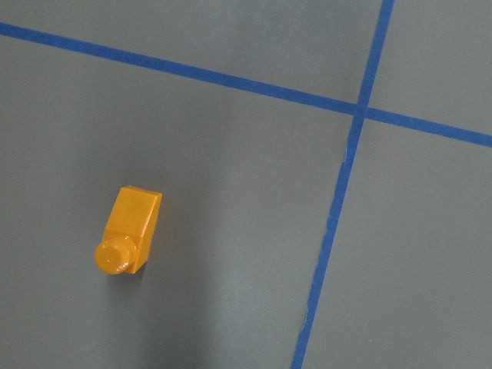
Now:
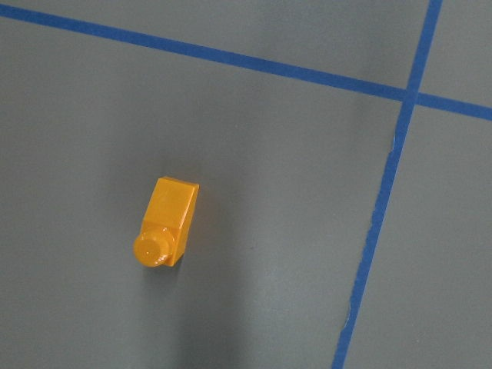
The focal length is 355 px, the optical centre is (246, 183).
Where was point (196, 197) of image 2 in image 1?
[159, 206]
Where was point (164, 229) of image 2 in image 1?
[126, 237]
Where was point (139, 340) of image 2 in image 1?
[102, 347]
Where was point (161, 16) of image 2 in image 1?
[125, 30]
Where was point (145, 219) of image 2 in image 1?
[107, 227]
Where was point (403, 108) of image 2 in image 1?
[354, 122]
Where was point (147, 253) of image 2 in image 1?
[108, 261]
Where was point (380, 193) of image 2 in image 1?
[334, 201]
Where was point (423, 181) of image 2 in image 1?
[373, 189]
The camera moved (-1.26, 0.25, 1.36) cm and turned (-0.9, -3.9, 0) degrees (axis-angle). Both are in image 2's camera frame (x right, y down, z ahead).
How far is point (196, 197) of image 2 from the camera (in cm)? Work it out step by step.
Same point in image 1: (159, 206)
Lens distortion: small
Corrected for the turn = (159, 206) rotated by (0.9, 3.9, 0) degrees = (184, 200)
Disparity in x = 184 - 196 = -12 px
Pixels from centre = 184 - 246 = -62 px
Depth = (focal length × move right - pixels from centre × move ahead) / disparity = (355 × (-1.26) - (-62) × 1.36) / (-12) = (-447.3 - (-84.32)) / (-12) = -362.98 / (-12) = 30.2 cm
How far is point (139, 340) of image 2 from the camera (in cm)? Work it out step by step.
Same point in image 1: (102, 347)
Lens distortion: small
Corrected for the turn = (102, 347) rotated by (0.9, 3.9, 0) degrees = (130, 336)
Disparity in x = 130 - 139 = -9 px, too small to triangulate
Depth ≈ 32.5 cm
